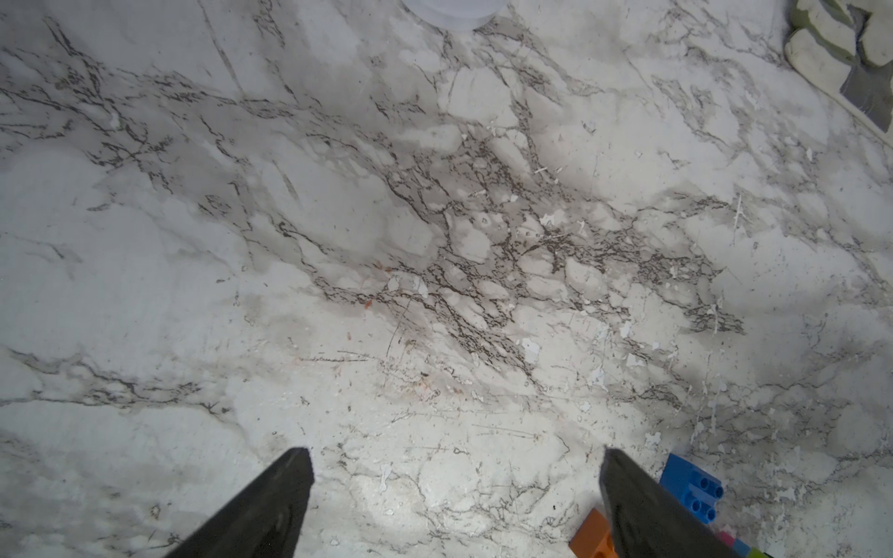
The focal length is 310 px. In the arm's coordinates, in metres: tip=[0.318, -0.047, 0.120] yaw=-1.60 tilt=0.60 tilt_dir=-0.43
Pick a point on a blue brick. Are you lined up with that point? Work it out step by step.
Blue brick: at (696, 487)
Where the gripper would land, going straight down: (406, 382)
Offset right in the picture ≈ 0.207 m
Offset up in the picture ≈ -0.076 m
Picture right, in the arm's axes = (cos(yaw), sin(yaw)) = (cos(-1.60), sin(-1.60)) = (-0.029, -1.000)
Picture up, in the arm's axes = (-sin(yaw), cos(yaw)) = (1.000, -0.029)
Move = offset right × picture right + offset up × picture up = 0.207 × (-0.029, -1.000) + (-0.076) × (1.000, -0.029) = (-0.082, -0.205) m
Target = tip + move = (0.318, -0.047) + (-0.082, -0.205) = (0.236, -0.252) m
Distance to move = √((-0.082)² + (-0.205)²) = 0.221 m
Lined up (within 0.02 m)? 0.221 ≥ 0.02, so no
